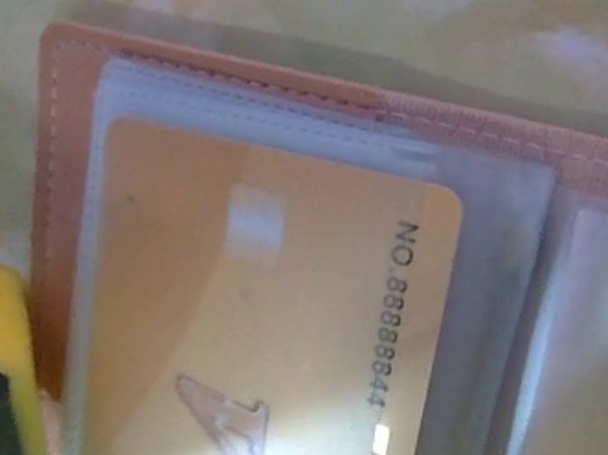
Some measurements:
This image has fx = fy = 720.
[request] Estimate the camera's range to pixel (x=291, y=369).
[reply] I'd estimate 10.1 centimeters.
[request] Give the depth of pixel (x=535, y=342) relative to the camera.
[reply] Estimated at 9.0 centimeters.
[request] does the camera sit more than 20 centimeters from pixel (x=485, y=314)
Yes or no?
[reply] no
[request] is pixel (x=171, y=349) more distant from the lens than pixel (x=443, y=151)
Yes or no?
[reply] yes
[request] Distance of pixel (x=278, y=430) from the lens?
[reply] Somewhere near 10.3 centimeters.
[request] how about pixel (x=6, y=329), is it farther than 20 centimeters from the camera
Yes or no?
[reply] no
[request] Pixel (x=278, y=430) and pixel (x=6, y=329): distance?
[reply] Best guess: 4.4 centimeters.
